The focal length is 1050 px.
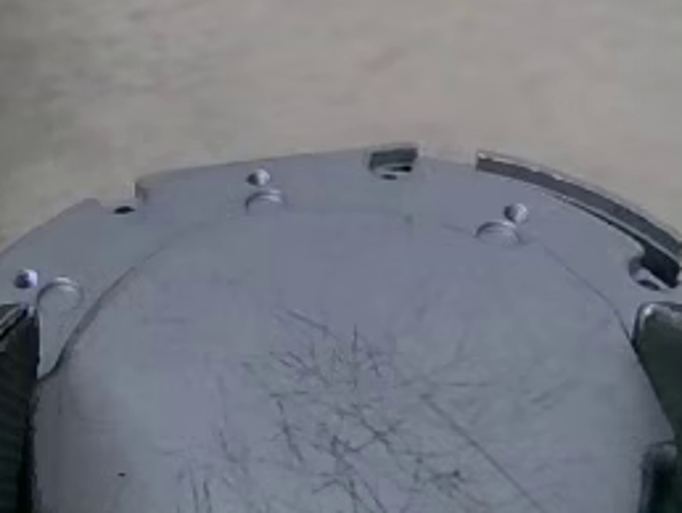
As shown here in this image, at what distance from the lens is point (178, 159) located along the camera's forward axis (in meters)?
0.139

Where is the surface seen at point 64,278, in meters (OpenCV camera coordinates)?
(-0.031, 0.003, 0.114)

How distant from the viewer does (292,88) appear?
0.150 meters

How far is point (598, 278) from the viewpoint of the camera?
0.375 feet

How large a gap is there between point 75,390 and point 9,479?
0.014 m

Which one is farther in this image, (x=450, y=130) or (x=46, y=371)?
(x=450, y=130)

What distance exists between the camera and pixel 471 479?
0.093m

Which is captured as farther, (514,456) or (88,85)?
(88,85)

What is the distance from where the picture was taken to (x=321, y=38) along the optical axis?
15.8cm

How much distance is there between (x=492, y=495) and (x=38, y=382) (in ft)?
0.142

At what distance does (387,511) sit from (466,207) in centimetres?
4.3

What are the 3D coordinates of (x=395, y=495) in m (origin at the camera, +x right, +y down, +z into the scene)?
(0.004, 0.021, 0.092)

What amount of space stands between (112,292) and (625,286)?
5.3 cm

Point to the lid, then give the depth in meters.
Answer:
[347,437], 0.096 meters

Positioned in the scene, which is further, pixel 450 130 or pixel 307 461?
pixel 450 130

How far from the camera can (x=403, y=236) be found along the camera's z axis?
11.6 centimetres

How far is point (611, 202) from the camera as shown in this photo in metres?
0.130

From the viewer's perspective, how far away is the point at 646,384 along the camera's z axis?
101 mm
